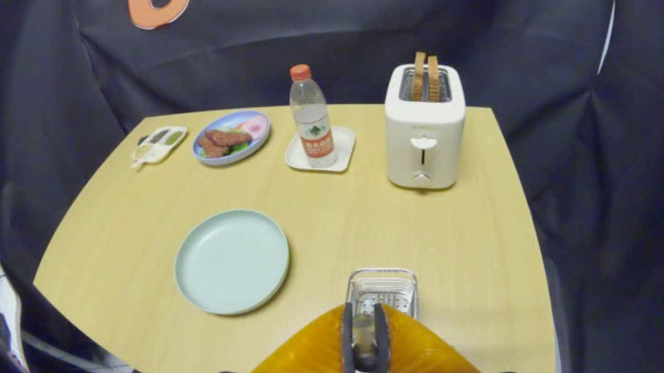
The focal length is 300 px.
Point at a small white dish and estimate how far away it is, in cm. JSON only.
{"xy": [160, 145], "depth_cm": 68.5}
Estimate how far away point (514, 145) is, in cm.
92.4
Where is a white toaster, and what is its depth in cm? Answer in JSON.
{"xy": [424, 129], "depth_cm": 41.5}
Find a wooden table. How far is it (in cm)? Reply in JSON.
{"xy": [363, 219], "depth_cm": 48.6}
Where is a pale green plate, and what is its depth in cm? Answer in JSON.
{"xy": [232, 261], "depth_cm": 42.4}
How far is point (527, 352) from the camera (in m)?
0.27
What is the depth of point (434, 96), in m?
0.46
